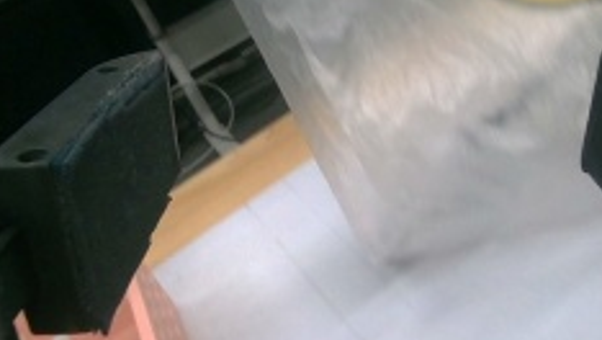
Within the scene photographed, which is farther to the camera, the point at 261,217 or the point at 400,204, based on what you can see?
the point at 261,217

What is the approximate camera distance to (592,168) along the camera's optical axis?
0.10 metres

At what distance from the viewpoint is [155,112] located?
0.10 m

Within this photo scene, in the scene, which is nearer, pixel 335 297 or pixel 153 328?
pixel 153 328

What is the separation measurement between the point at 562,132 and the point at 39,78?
1647 millimetres

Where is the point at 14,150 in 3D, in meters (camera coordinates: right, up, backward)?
(-0.036, 0.003, -0.075)

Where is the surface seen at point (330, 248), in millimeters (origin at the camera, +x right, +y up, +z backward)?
(18, -46, -336)

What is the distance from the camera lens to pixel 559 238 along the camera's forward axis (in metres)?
0.28

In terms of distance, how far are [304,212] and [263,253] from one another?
0.123 ft

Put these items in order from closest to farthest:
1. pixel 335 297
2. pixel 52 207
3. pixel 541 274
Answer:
pixel 52 207, pixel 541 274, pixel 335 297

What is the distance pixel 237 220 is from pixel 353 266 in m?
0.10

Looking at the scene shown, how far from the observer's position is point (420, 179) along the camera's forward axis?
0.26 metres

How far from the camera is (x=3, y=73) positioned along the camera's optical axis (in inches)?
63.73

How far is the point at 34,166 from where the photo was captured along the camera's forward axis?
7.0 centimetres

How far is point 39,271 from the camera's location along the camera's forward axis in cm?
7.6

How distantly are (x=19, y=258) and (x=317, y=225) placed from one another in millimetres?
285

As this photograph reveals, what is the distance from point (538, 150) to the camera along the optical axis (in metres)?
0.26

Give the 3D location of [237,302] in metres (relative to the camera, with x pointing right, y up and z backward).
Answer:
(-0.035, -0.076, -0.334)

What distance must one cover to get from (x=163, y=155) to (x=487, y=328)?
0.681 feet

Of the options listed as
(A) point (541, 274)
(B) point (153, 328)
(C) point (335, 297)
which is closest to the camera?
(B) point (153, 328)

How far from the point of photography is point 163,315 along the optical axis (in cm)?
28.7

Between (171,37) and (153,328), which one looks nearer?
(153,328)
